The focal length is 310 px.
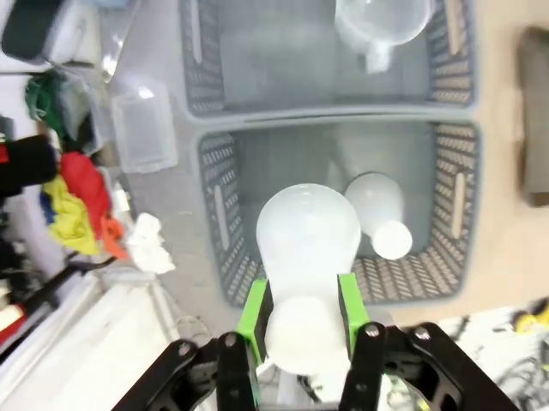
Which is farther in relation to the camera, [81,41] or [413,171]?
[81,41]

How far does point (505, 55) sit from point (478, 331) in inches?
26.00

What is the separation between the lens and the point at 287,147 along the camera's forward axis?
0.417m

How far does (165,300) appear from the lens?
5.330ft

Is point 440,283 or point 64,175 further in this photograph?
point 64,175

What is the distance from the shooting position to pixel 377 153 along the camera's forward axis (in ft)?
1.331

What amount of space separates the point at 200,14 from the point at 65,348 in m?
1.457

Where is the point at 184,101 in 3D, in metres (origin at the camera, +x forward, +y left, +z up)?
(0.291, 0.094, 0.110)

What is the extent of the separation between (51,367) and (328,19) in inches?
60.16

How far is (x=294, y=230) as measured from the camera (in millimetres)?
191

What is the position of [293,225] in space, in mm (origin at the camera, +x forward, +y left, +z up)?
(195, -10, -9)

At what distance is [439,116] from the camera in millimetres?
266

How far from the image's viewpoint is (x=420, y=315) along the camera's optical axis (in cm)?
49.7

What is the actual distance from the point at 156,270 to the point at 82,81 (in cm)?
101.6

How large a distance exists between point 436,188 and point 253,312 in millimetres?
374

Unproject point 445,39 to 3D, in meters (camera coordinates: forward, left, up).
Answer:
(0.295, -0.201, 0.204)

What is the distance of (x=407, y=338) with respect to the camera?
0.095m

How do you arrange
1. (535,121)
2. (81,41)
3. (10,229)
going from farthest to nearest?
(10,229), (81,41), (535,121)

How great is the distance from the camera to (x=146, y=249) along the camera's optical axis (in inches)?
58.12

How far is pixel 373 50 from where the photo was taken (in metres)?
0.282

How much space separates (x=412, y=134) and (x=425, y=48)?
0.404 ft

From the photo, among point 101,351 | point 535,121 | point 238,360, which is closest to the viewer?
point 238,360

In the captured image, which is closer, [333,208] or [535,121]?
[333,208]
